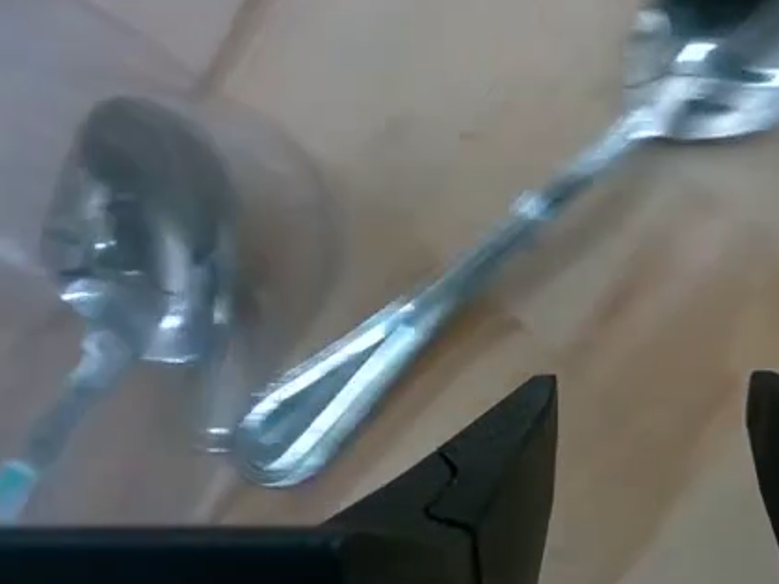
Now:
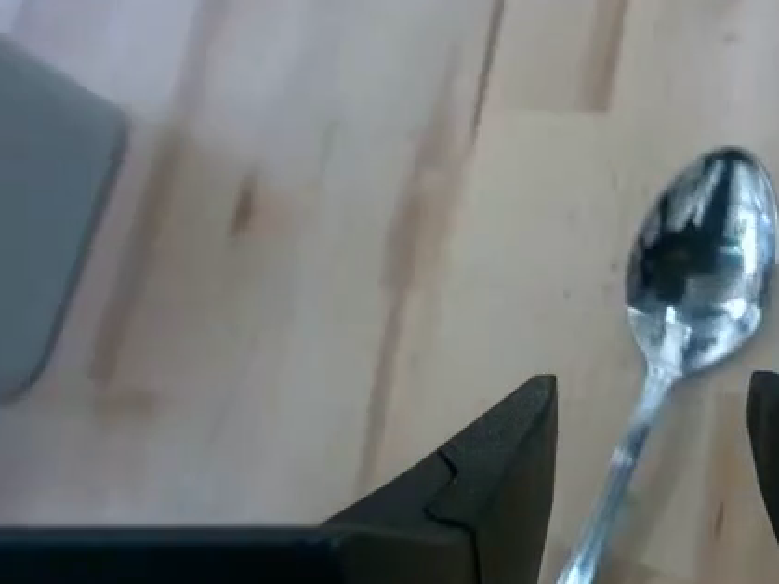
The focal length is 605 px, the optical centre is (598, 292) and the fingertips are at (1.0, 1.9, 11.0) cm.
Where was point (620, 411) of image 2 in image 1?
[559, 152]
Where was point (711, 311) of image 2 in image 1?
[746, 73]
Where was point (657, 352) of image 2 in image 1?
[647, 94]
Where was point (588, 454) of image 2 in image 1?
[498, 184]
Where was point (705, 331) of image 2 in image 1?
[724, 95]
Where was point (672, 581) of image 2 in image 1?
[533, 344]
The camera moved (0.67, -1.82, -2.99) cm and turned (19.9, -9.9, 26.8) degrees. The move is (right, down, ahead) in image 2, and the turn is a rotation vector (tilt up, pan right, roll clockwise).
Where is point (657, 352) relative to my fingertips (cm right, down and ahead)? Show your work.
Match in image 1: (647, 94)
Lens distortion: small
With the camera's turn undone = (647, 94) rotated by (-19.9, 9.9, -26.8) degrees = (702, 278)
Shift in y = 278 - 352 = -74 px
Pixels from centre = 278 - 292 = -14 px
Depth = (focal length * move down - pixels from centre * move ahead) / shift = (605 * (-1.82) - (-14) * (-2.99)) / (-74) = (-1101.1 - 41.86) / (-74) = -1142.96 / (-74) = 15.4 cm
Right of the camera = (x - centre x) * depth / focal length = (657 - 598) * 15.4 / 605 = 1.5 cm
Down from the camera = (y - centre y) * depth / focal length = (352 - 292) * 15.4 / 605 = 1.5 cm
From the fingertips = (right, down, depth) - fingertips = (1.5, 1.5, 15.4) - (1.0, 1.9, 11.0) = (0.5, -0.4, 4.4) cm
If I closed now, would that point be between the fingertips? no
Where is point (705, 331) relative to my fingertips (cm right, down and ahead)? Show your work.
Match in image 1: (724, 95)
Lens distortion: small
With the camera's turn undone = (724, 95) rotated by (-19.9, 9.9, -26.8) degrees = (769, 243)
Shift in y = 243 - 331 = -88 px
Pixels from centre = 243 - 292 = -49 px
Depth = (focal length * move down - pixels from centre * move ahead) / shift = (605 * (-1.82) - (-49) * (-2.99)) / (-88) = (-1101.1 - 146.51) / (-88) = -1247.61 / (-88) = 14.2 cm
Right of the camera = (x - centre x) * depth / focal length = (705 - 598) * 14.2 / 605 = 2.5 cm
Down from the camera = (y - centre y) * depth / focal length = (331 - 292) * 14.2 / 605 = 0.9 cm
From the fingertips = (right, down, depth) - fingertips = (2.5, 0.9, 14.2) - (1.0, 1.9, 11.0) = (1.5, -1.0, 3.2) cm
If I closed now, would that point be between the fingertips? no
